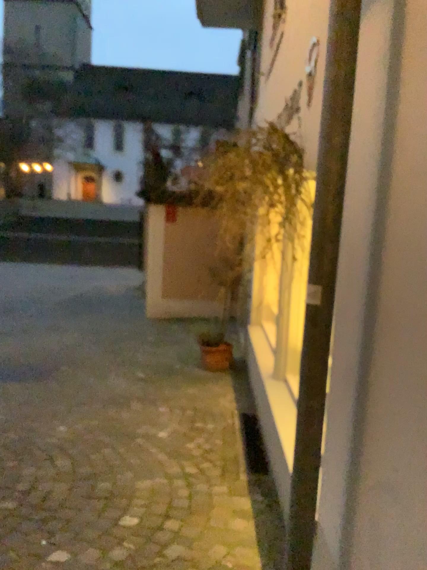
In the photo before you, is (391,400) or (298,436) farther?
(298,436)

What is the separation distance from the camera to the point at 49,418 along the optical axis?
3.87 m

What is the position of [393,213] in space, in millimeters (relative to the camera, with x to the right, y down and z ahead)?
(408, -146, 1085)

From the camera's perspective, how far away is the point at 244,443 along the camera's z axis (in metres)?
3.28

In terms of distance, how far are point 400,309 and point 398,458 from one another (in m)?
0.30

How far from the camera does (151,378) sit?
193 inches

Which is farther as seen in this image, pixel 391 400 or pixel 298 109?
pixel 298 109

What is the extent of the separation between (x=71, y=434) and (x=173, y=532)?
58.4 inches

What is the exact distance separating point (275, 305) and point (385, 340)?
1884 millimetres

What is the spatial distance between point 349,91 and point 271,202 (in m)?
0.72

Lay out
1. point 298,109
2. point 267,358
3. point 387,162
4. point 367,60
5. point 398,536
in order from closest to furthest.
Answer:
point 398,536 → point 387,162 → point 367,60 → point 298,109 → point 267,358

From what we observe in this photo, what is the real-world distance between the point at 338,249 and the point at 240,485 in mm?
1816

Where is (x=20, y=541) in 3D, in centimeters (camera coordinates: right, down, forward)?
(-90, 122, 225)

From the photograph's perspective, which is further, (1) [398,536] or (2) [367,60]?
(2) [367,60]

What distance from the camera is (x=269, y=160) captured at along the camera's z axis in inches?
82.0

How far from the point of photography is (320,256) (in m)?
1.22

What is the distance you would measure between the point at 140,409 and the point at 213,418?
0.66 m

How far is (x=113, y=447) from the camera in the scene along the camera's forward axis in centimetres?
327

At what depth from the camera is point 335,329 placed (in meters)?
1.37

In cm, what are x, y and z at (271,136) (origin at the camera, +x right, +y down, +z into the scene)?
(27, -65, 218)

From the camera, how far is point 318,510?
155 cm

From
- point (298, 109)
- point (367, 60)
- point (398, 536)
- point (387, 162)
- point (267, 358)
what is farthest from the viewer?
point (267, 358)

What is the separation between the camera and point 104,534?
7.57 ft
